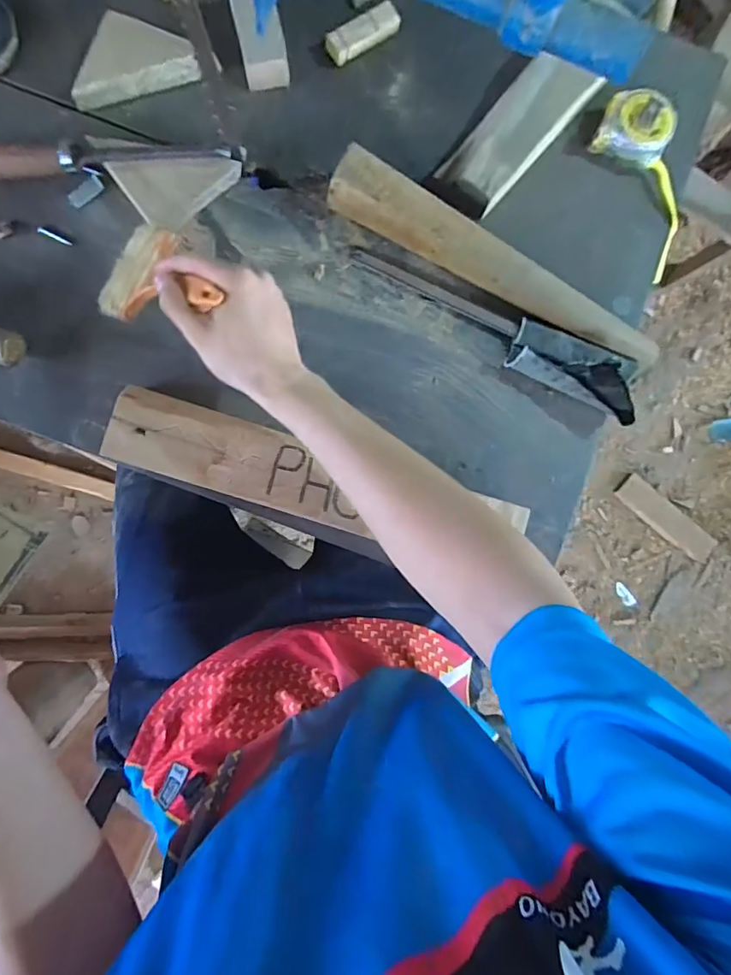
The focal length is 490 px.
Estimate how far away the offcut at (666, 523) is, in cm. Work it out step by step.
Edge pixels: (620, 482), (709, 555)
Real size ≈ 30.9 cm
Apparent size = √((709 - 620)² + (555 - 482)²) = 115 px
Depth = focal length · real size / apparent size = 490 · 30.9 / 115 = 131.7 cm
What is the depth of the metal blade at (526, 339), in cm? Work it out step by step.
Edge pixels: (352, 258), (630, 396)
Real size ≈ 31.0 cm
Apparent size = √((630 - 352)² + (396 - 258)²) = 310 px
Depth = focal length · real size / apparent size = 490 · 31.0 / 310 = 49.0 cm
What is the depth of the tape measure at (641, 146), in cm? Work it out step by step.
Edge pixels: (650, 88), (652, 285)
Real size ≈ 20.8 cm
Apparent size = √((652 - 650)² + (285 - 88)²) = 197 px
Depth = focal length · real size / apparent size = 490 · 20.8 / 197 = 51.7 cm
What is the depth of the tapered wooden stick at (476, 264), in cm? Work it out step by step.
Edge pixels: (335, 167), (645, 368)
Real size ≈ 36.2 cm
Apparent size = √((645 - 335)² + (368 - 167)²) = 369 px
Depth = focal length · real size / apparent size = 490 · 36.2 / 369 = 48.1 cm
